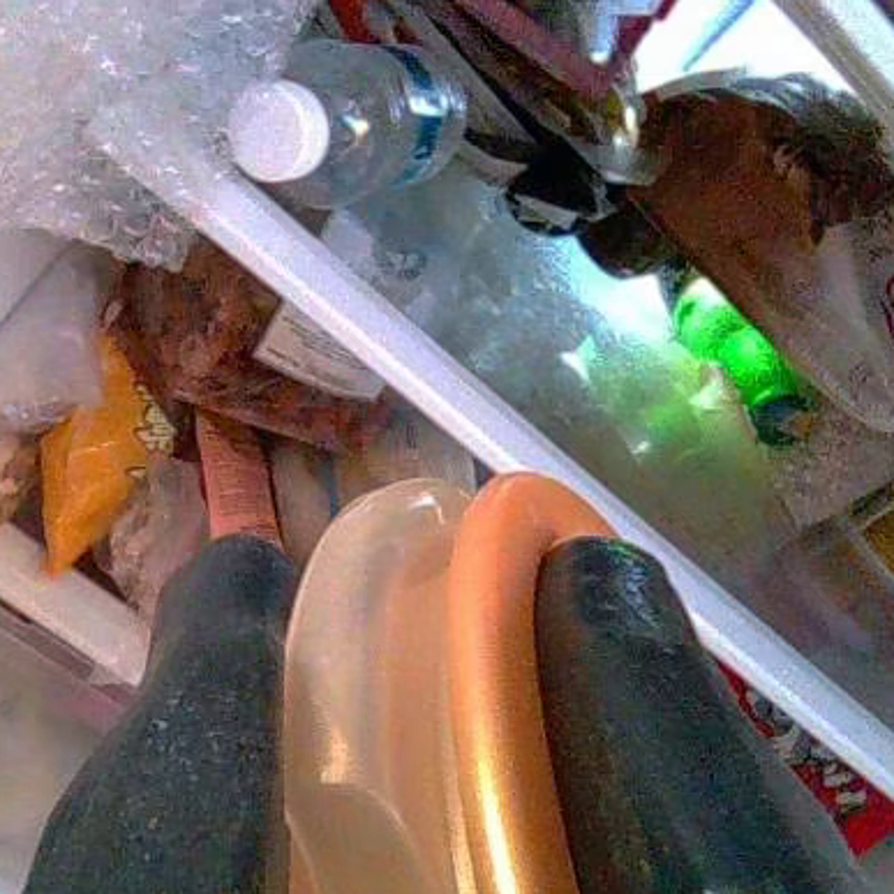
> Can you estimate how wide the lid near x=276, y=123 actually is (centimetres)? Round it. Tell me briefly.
The lid near x=276, y=123 is approximately 3 centimetres in width.
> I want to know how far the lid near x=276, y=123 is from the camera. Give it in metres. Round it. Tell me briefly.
Seen from the camera, the lid near x=276, y=123 lies at a depth of 0.29 metres.
